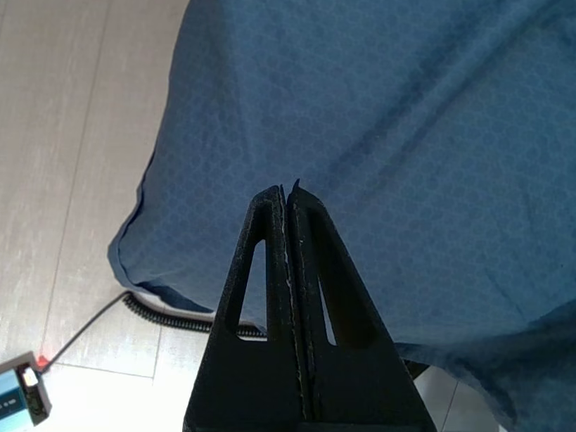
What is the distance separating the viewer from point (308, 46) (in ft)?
0.844

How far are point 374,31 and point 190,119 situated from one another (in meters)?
0.116

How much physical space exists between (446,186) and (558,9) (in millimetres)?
120

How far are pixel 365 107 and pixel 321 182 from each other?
48 mm

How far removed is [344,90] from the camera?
257 mm

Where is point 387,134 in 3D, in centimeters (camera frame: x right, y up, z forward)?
(5.3, 4.5, 25.5)

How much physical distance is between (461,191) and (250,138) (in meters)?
0.123

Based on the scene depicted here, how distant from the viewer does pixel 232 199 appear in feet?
0.893

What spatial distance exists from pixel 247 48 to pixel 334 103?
5.9 centimetres

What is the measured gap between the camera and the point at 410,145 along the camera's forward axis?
0.258 m

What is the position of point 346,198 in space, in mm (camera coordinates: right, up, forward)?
(31, 10, 257)

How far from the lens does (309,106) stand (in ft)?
0.850

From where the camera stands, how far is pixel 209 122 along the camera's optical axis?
0.885ft

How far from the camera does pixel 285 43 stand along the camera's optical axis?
0.846 ft

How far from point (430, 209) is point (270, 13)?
0.465 feet

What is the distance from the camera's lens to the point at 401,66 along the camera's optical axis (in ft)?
0.841

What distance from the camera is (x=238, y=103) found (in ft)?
0.861

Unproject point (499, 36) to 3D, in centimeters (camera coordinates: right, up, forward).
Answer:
(11.3, 9.6, 25.7)
